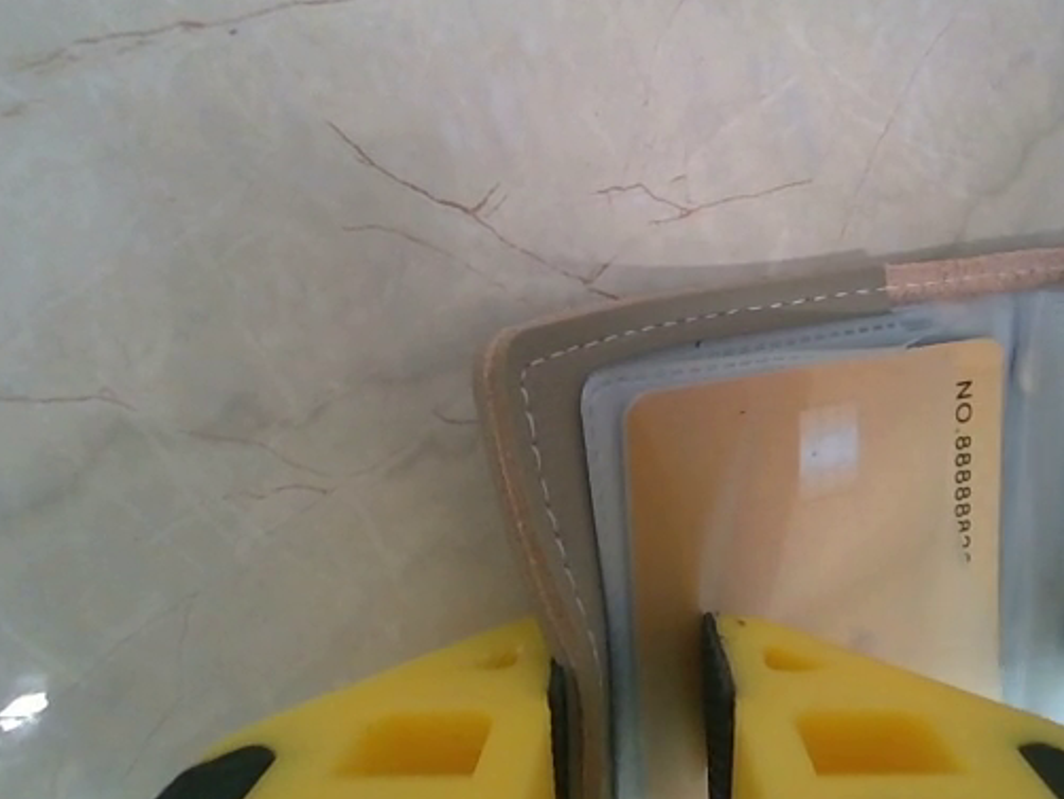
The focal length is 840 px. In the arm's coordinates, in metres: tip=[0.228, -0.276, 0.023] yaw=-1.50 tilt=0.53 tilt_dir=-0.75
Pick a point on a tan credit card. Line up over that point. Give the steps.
Tan credit card: pixel (817, 490)
Where the gripper would land: (636, 652)
Offset right in the picture ~ 0.023 m
Offset up in the picture ~ 0.016 m
Picture right, in the arm's axes = (cos(yaw), sin(yaw)) = (cos(-1.50), sin(-1.50)) = (0.071, -0.997)
Picture up, in the arm's axes = (-sin(yaw), cos(yaw)) = (0.997, 0.071)
Move = offset right * picture right + offset up * picture up = 0.023 * (0.071, -0.997) + 0.016 * (0.997, 0.071) = (0.018, -0.022) m
Target = tip + move = (0.228, -0.276) + (0.018, -0.022) = (0.246, -0.298) m
Distance to move = sqrt(0.018**2 + (-0.022)**2) = 0.028 m
Lined up to begin with (within 0.02 m)? 0.028 >= 0.02, so no
